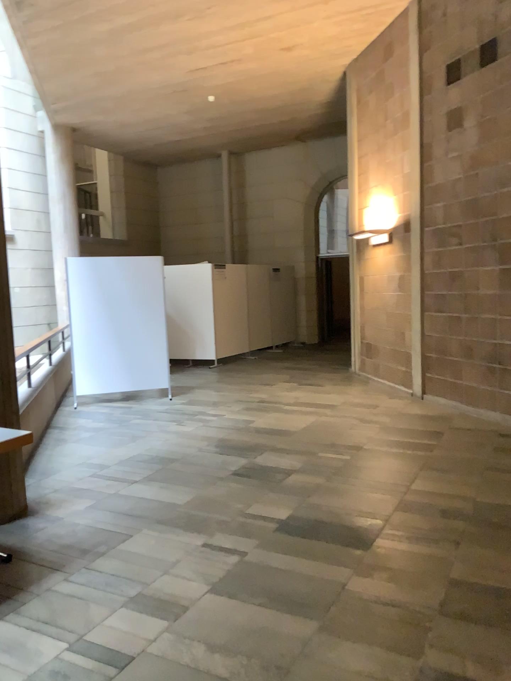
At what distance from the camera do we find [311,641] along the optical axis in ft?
7.84

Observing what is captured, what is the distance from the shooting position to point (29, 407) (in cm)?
428

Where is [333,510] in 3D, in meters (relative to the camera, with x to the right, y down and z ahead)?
(0.50, 1.13, 3.71)

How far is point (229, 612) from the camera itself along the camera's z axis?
2613 mm

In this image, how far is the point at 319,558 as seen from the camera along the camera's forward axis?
3092 mm

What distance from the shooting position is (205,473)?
4.48 m

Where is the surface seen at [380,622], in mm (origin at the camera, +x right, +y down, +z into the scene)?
(550, 1260, 2508)

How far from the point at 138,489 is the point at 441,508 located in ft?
7.02

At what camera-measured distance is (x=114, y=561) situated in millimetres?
3127

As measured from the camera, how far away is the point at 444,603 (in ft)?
8.63

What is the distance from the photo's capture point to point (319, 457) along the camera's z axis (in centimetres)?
478

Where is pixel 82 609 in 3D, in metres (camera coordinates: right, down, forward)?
(-0.82, 1.28, 2.67)

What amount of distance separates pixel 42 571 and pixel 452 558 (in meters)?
2.20

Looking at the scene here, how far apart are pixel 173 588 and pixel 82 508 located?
1.29 metres

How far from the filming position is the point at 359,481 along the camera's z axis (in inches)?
166
